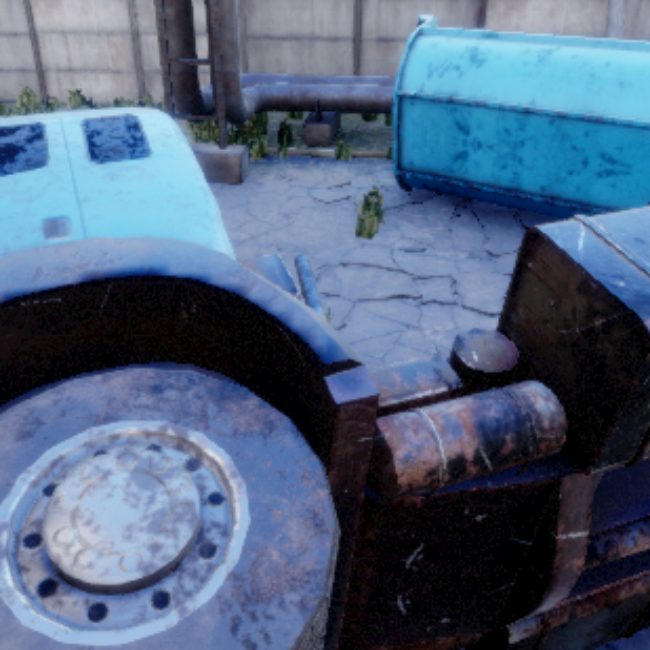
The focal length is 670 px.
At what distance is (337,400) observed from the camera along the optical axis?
7.70ft

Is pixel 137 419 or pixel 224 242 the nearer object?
pixel 137 419

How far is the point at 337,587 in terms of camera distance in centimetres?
320

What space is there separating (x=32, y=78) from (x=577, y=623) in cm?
1870

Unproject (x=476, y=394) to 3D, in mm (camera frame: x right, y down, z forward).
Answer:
(667, 295, 3055)

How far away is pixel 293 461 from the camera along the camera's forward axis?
7.29 feet

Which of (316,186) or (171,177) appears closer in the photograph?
(171,177)

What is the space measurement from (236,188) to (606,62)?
6.46 metres

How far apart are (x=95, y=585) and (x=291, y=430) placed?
2.53 feet

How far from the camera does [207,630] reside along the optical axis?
1804 mm

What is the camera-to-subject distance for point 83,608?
1.85 m

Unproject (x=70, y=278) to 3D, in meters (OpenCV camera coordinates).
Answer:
(-1.02, -0.19, 2.63)

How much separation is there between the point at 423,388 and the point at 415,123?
27.3ft

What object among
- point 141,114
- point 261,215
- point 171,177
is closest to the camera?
point 171,177

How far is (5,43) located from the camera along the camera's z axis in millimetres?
17389

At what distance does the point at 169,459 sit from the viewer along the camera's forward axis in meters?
2.14

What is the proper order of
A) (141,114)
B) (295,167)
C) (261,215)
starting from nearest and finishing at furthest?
(141,114) → (261,215) → (295,167)

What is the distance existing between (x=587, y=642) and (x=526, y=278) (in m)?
2.75

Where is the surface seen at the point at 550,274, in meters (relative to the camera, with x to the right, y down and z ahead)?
(1.00, -0.24, 3.05)

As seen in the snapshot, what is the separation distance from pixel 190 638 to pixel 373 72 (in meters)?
16.3

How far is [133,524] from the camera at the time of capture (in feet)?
6.48

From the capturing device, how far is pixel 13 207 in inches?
122

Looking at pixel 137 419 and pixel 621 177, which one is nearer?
pixel 137 419
